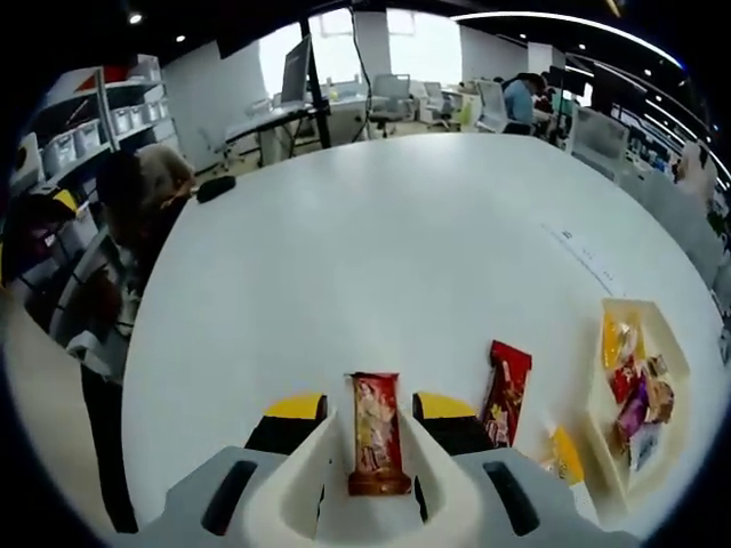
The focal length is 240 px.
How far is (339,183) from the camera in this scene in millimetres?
372

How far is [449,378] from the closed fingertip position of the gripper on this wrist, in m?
0.05

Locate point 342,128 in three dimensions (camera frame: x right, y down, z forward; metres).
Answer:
(-0.277, -1.536, 2.057)

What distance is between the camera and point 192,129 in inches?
102.20

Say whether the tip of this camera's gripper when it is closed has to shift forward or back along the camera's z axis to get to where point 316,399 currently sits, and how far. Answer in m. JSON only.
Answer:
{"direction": "back", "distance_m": 0.038}

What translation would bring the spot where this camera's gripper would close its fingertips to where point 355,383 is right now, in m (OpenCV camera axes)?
(-0.020, 0.011, 0.021)

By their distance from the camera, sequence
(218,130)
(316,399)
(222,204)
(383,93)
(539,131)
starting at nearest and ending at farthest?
(316,399) → (222,204) → (539,131) → (383,93) → (218,130)

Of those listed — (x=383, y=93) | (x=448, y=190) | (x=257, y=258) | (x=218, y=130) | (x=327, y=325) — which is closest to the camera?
(x=327, y=325)

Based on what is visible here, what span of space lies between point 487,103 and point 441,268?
2.41m

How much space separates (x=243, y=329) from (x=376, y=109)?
276.2 centimetres

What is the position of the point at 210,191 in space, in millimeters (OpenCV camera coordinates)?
(-342, -195, 411)

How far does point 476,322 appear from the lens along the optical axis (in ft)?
0.60

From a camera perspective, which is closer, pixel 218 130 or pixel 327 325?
pixel 327 325

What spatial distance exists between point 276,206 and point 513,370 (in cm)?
36.4

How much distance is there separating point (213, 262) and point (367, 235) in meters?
0.20

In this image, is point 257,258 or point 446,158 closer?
point 257,258

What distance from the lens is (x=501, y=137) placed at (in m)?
0.59

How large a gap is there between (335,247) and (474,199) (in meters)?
0.21

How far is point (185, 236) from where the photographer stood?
326mm

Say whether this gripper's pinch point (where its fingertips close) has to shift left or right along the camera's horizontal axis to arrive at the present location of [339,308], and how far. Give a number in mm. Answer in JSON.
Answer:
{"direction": "left", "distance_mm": 37}

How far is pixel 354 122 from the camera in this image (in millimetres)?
2031

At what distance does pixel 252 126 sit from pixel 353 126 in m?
1.91

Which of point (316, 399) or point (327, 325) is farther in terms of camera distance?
point (327, 325)

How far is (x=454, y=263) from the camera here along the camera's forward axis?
0.750 ft

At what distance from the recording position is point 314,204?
329 millimetres

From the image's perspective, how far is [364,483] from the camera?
0.10 m

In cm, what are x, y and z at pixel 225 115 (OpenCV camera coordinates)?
(-234.8, -270.7, 271.3)
